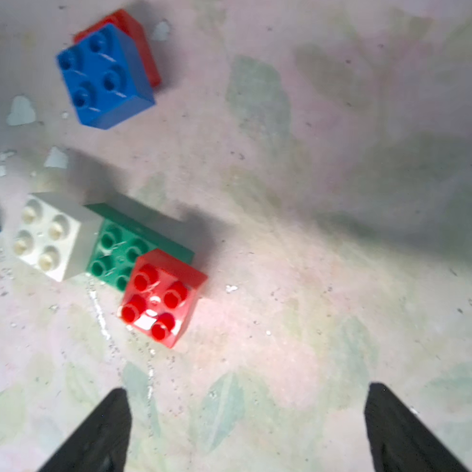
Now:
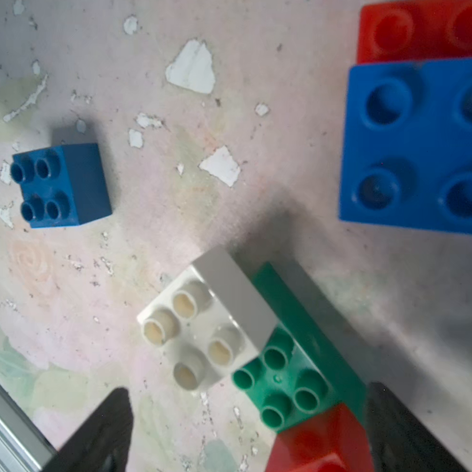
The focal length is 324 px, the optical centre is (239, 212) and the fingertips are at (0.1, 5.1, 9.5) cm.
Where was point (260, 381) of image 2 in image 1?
[112, 268]
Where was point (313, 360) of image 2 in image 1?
[136, 234]
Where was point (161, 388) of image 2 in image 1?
[76, 348]
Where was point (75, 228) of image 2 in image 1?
out of view
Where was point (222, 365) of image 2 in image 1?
[78, 260]
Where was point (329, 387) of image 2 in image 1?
[148, 244]
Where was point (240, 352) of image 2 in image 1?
[73, 233]
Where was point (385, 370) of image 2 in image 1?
[190, 231]
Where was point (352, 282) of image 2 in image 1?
[149, 187]
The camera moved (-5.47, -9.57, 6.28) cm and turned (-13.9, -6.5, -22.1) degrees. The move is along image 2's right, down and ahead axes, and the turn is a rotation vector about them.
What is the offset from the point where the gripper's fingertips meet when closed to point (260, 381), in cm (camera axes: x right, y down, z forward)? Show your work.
Same point in image 1: (112, 268)
Lens distortion: small
Corrected for the turn = (112, 268) rotated by (13.9, 6.5, 22.1) degrees = (155, 147)
Parallax in y = 147 - 381 = -234 px
Pixels from centre = 147 - 212 = -65 px
Depth = (focal length * move down - pixels from centre * move ahead) / parallax = (324 * (-9.57) - (-65) * 6.28) / (-234) = (-3100.68 - (-408.2)) / (-234) = -2692.48 / (-234) = 11.5 cm
Right of the camera: about 0.7 cm
Down from the camera: about 5.6 cm
From the fingertips = (right, down, depth) - fingertips = (0.7, 5.6, 11.5) - (0.1, 5.1, 9.5) = (0.6, 0.5, 2.0) cm
If I closed now, would that point be between the fingertips? no
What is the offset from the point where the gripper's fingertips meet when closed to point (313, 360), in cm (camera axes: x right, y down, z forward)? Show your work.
Same point in image 1: (136, 234)
Lens distortion: small
Corrected for the turn = (136, 234) rotated by (13.9, 6.5, 22.1) degrees = (187, 123)
Parallax in y = 123 - 360 = -237 px
Pixels from centre = 123 - 212 = -89 px
Depth = (focal length * move down - pixels from centre * move ahead) / parallax = (324 * (-9.57) - (-89) * 6.28) / (-237) = (-3100.68 - (-558.92)) / (-237) = -2541.76 / (-237) = 10.7 cm
Right of the camera: about 2.4 cm
Down from the camera: about 4.5 cm
From the fingertips = (right, down, depth) - fingertips = (2.4, 4.5, 10.7) - (0.1, 5.1, 9.5) = (2.3, -0.6, 1.2) cm
If I closed now, would that point be between the fingertips? maybe
